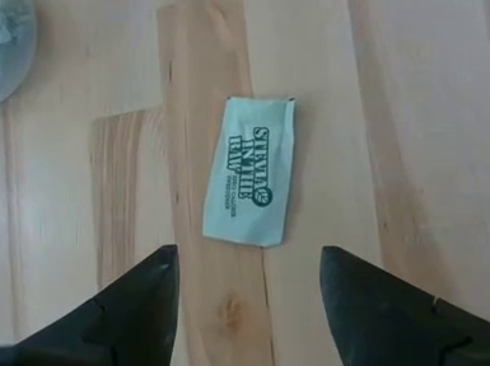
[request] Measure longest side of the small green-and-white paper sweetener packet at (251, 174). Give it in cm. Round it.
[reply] 6 centimeters
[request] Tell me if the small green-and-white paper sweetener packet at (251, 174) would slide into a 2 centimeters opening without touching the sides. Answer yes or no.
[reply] no
